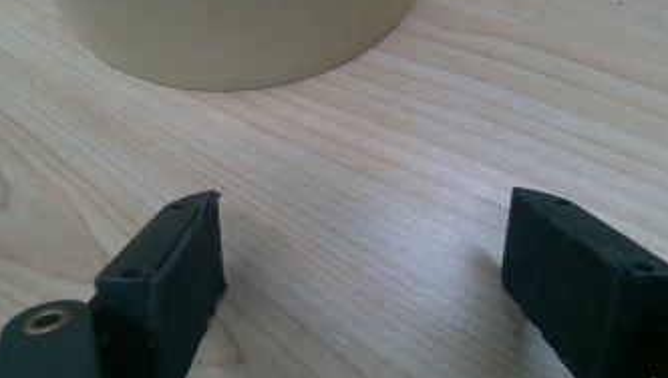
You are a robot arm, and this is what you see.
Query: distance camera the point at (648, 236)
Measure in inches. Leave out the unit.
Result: 4.4
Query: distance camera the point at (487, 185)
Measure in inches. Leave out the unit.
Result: 4.7
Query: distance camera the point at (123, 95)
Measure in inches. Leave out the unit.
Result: 5.2
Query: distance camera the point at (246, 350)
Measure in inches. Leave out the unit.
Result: 3.8
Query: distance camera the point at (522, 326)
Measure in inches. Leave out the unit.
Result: 3.9
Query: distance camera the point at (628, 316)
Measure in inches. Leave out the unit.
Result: 2.4
